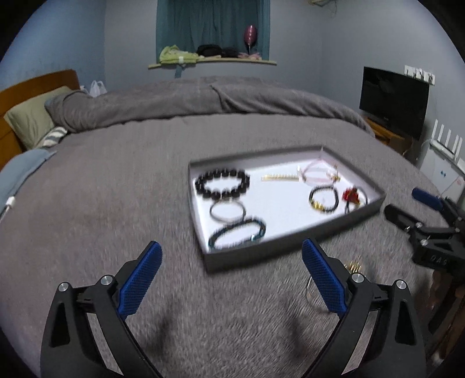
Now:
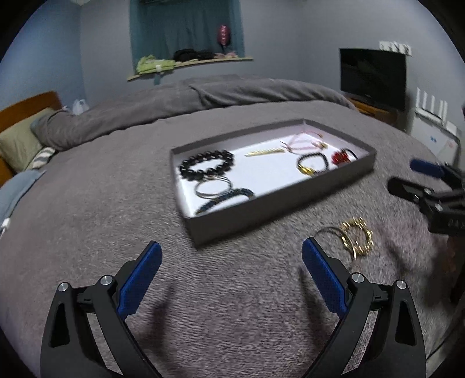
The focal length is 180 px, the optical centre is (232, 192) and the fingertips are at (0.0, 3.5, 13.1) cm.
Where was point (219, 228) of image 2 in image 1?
[232, 260]
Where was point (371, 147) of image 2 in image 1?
[381, 189]
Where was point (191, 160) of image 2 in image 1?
[208, 175]
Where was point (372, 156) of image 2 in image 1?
[381, 200]
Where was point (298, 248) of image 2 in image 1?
[297, 286]
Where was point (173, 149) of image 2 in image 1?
[190, 162]
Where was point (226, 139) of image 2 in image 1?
[244, 158]
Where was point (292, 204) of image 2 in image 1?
[299, 243]
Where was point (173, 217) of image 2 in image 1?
[187, 237]
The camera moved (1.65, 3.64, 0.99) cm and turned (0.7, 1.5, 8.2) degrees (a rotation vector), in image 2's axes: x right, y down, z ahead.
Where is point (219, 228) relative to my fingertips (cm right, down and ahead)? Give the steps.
In image 1: (232, 260)
Lens distortion: too large to triangulate
Depth by eye: about 15.7 cm
Right of the camera = (x - centre x) * depth / focal length = (219 - 232) * 15.7 / 180 = -1.1 cm
Down from the camera = (y - centre y) * depth / focal length = (228 - 192) * 15.7 / 180 = 3.1 cm
Offset = (right, down, depth) - fingertips = (-1.1, 3.1, 15.7) - (0.0, 3.5, 13.1) = (-1.1, -0.4, 2.6) cm
Between the fingers? no
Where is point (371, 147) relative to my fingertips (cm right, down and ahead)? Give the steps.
In image 1: (381, 189)
Lens distortion: too large to triangulate
Depth by eye: about 22.1 cm
Right of the camera: about 22.6 cm
Down from the camera: about -7.3 cm
Offset = (right, down, depth) - fingertips = (22.6, -7.3, 22.1) - (0.0, 3.5, 13.1) = (22.6, -10.8, 9.0) cm
Between the fingers? no
